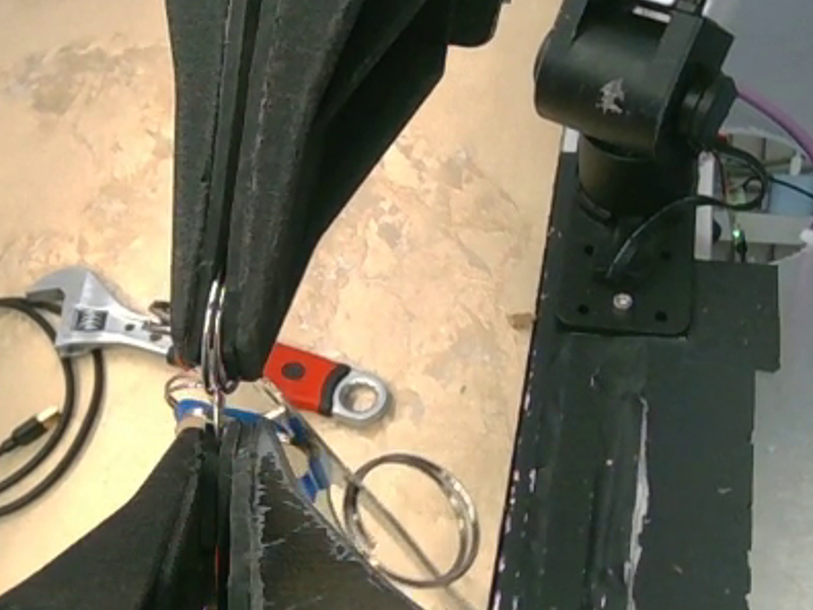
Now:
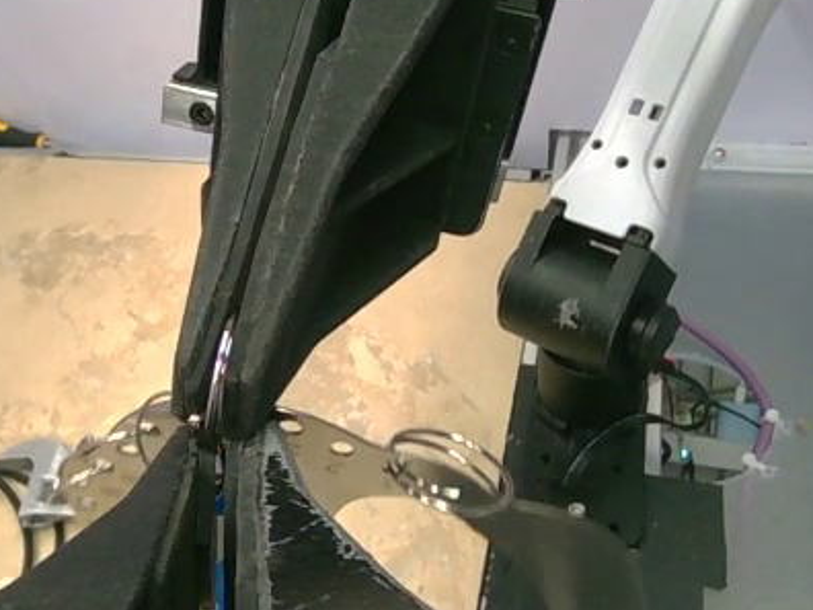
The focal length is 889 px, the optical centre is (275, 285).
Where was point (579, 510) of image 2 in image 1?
[625, 301]
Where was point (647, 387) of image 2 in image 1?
[698, 166]
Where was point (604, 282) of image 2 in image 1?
[651, 58]
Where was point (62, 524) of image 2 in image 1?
[100, 352]
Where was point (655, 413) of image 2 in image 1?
[707, 194]
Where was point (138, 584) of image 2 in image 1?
on the gripper
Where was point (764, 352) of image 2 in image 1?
out of view
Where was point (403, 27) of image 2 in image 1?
moved
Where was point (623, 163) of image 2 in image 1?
out of view
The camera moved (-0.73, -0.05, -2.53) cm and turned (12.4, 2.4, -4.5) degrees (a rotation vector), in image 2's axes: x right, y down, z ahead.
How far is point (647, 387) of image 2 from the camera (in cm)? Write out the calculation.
Match in image 1: (698, 166)
Lens distortion: small
Without the rotation = (698, 166) rotated by (-12.4, -2.4, 4.5) degrees = (653, 391)
Disparity in x = 653 - 647 = 6 px, too small to triangulate
Estimated depth ≈ 54.1 cm
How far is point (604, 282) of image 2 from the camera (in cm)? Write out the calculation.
Match in image 1: (651, 58)
Lens distortion: small
Without the rotation = (651, 58) rotated by (-12.4, -2.4, 4.5) degrees = (607, 284)
Disparity in x = 607 - 604 = 3 px, too small to triangulate
Estimated depth ≈ 44.8 cm
